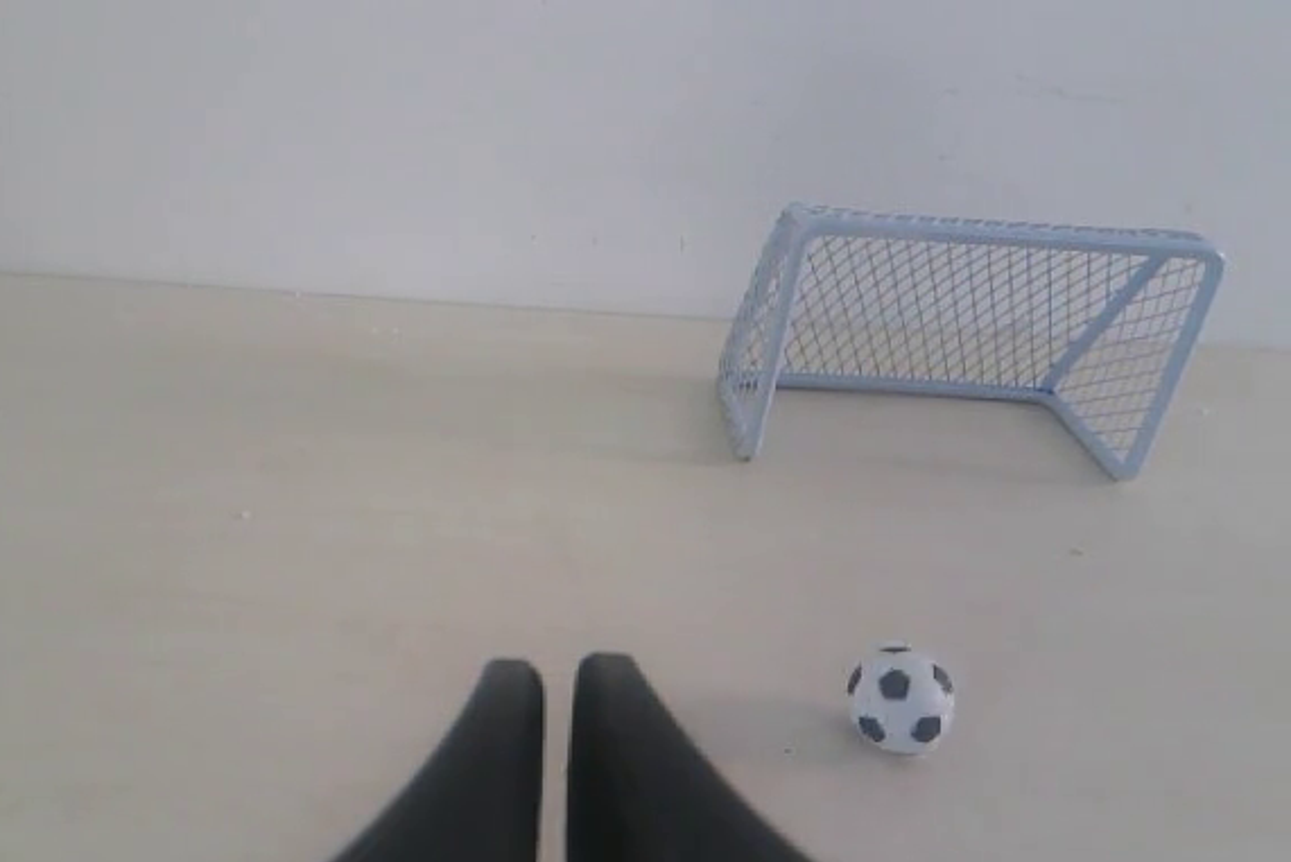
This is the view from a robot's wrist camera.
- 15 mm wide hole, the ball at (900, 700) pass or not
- No
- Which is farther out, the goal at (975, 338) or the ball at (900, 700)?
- The goal
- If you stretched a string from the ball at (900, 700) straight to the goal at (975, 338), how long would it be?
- About 34.8 cm
